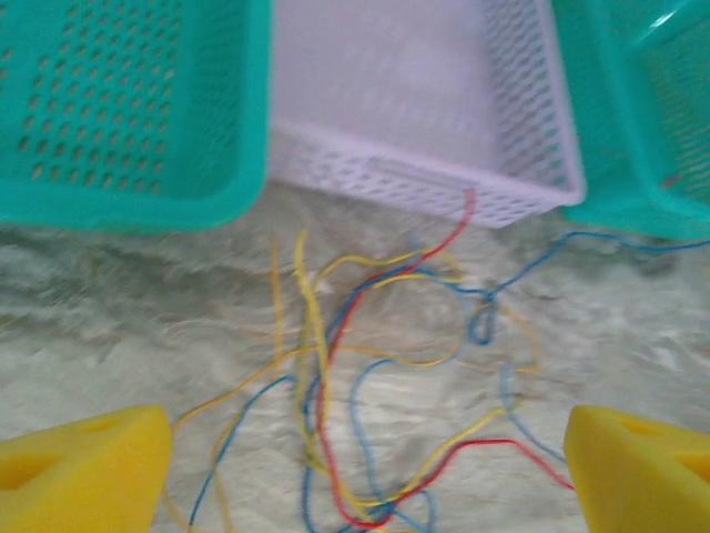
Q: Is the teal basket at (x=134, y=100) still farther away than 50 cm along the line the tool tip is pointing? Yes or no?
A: No
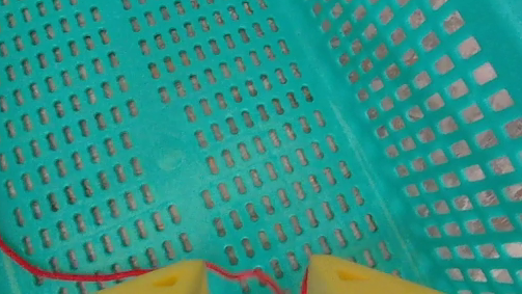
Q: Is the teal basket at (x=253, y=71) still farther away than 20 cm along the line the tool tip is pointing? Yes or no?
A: No
